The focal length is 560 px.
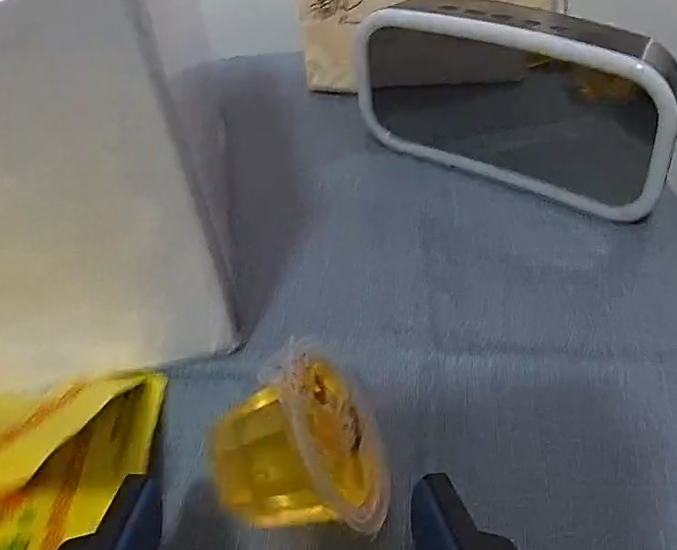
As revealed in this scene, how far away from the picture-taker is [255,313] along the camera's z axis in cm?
18.4

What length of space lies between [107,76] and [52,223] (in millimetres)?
43

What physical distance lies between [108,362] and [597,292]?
16.6 centimetres

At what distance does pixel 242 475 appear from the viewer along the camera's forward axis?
11.3 cm

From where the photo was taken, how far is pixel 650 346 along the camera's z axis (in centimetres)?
16.1

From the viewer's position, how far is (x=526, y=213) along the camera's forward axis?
214mm

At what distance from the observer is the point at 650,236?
20.2cm

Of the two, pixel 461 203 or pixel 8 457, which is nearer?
pixel 8 457

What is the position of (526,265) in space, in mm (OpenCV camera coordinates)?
(67, -5, 192)

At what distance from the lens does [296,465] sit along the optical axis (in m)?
0.109

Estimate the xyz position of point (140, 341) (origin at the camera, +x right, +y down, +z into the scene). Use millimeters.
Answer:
(-60, 20, 162)

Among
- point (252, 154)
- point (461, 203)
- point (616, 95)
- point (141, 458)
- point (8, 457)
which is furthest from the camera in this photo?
point (252, 154)

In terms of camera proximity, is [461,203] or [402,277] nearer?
[402,277]

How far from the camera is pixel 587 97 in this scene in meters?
0.184

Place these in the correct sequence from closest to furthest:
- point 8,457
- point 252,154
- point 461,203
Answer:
point 8,457, point 461,203, point 252,154

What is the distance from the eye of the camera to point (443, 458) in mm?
139

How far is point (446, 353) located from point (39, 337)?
0.407ft

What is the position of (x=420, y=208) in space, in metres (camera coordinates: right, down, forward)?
(0.033, -0.027, 0.220)

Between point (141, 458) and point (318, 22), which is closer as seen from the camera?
point (141, 458)

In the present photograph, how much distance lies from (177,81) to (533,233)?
0.140 m

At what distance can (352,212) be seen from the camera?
22.1 cm

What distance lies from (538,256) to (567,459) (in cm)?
8.2

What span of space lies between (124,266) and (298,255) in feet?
0.245
